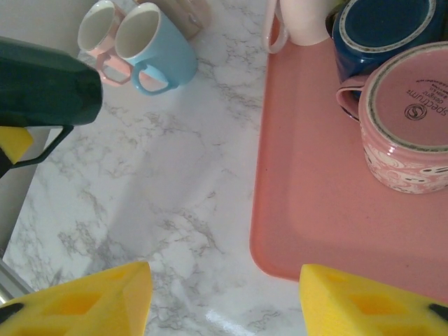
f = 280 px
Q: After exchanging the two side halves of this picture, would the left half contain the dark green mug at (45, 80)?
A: No
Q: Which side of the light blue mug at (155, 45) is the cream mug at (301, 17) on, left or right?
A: Right
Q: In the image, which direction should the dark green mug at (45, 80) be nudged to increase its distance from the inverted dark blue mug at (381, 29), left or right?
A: Left
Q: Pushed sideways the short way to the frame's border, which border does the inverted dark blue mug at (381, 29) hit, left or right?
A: Right
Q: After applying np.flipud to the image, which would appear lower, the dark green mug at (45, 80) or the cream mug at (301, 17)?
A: The cream mug
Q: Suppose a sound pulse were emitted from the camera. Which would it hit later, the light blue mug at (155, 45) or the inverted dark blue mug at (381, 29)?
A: The light blue mug
